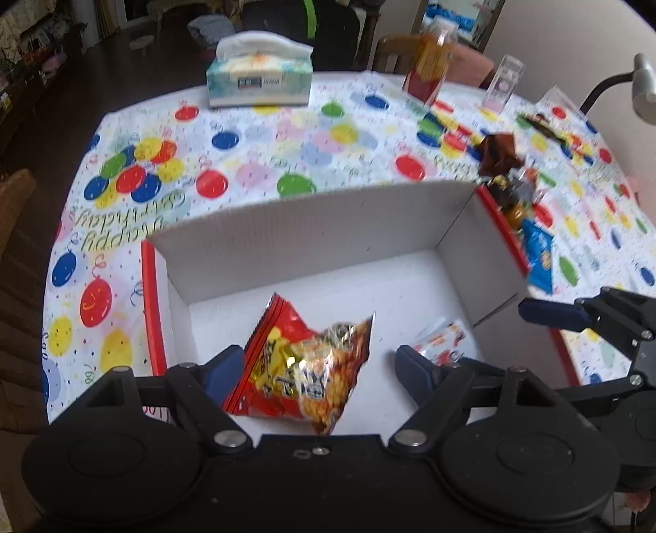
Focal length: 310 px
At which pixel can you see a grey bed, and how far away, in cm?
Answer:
I don't see a grey bed.
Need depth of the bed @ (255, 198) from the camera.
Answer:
I can't spot any bed.
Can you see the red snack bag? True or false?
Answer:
true
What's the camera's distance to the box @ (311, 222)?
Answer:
The box @ (311, 222) sits 22.5 centimetres from the camera.
